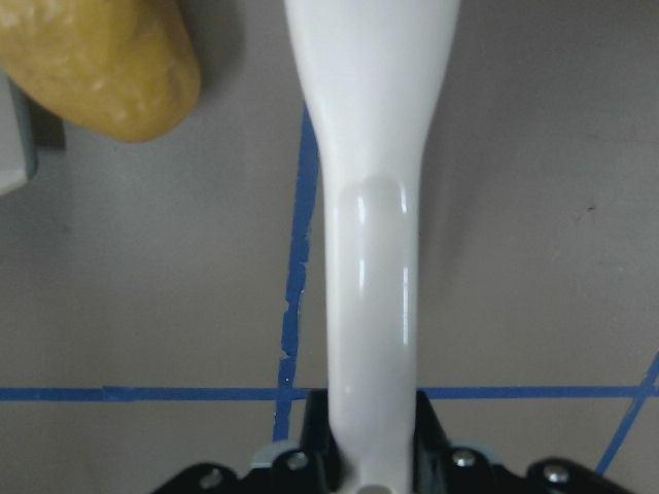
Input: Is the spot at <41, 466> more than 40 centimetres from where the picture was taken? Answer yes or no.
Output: No.
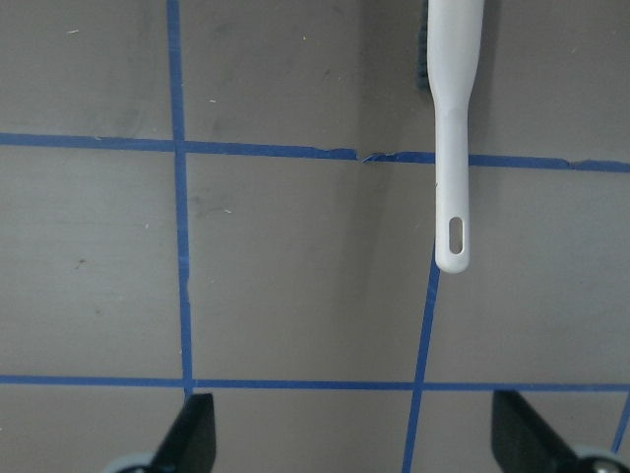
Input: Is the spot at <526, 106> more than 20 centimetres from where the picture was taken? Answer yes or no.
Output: Yes.
